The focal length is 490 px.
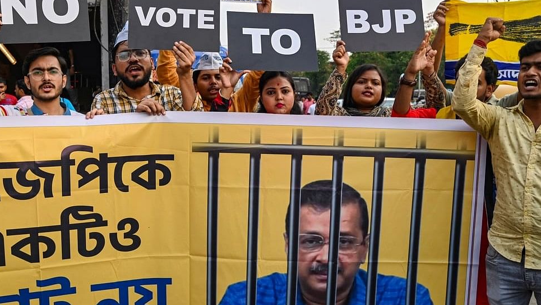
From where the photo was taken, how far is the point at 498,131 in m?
2.29

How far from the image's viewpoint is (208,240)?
7.94 ft

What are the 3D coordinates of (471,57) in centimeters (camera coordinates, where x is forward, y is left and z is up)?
(221, -89, 42)

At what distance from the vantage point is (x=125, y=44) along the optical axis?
10.1 feet

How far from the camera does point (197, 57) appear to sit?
13.3ft

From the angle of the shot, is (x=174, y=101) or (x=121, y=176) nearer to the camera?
(x=121, y=176)

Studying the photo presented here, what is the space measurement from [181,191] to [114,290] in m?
0.56

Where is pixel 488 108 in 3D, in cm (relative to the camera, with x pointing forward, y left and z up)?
(231, -100, 20)

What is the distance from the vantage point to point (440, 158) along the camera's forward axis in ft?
8.07

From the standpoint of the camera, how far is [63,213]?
2274mm

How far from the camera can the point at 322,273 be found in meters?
2.47

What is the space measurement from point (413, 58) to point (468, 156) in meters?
0.63

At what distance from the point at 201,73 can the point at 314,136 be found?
163 cm

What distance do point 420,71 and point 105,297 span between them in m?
2.11

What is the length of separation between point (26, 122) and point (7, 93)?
25.6 ft

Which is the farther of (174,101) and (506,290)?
(174,101)

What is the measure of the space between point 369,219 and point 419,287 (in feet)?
1.40

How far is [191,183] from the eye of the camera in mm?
2412

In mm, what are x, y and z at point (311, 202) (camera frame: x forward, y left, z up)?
(2449, -203, -245)

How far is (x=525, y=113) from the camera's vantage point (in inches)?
90.6

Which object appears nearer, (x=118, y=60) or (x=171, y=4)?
(x=171, y=4)
